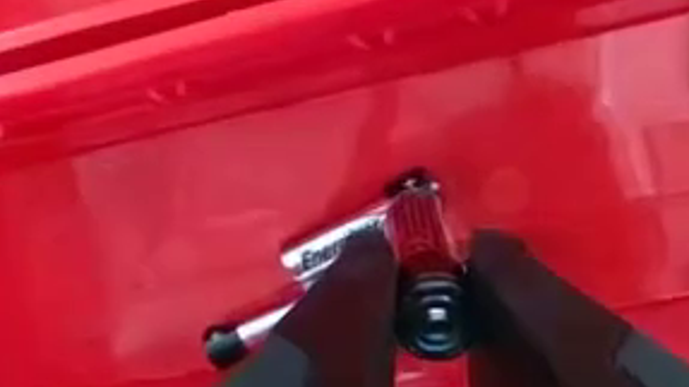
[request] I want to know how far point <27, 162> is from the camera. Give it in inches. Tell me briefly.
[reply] Point <27, 162> lies at roughly 10.4 in from the camera.
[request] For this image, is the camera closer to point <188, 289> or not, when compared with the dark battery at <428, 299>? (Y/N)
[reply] N
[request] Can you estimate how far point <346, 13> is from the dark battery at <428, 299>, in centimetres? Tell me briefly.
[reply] The dark battery at <428, 299> and point <346, 13> are 6.2 cm apart.
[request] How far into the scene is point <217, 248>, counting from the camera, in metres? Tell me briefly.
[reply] In camera coordinates, point <217, 248> has a depth of 0.251 m.
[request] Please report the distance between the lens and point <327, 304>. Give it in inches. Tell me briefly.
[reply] The distance between the lens and point <327, 304> is 3.1 in.
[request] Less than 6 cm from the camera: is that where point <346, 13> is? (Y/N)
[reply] N
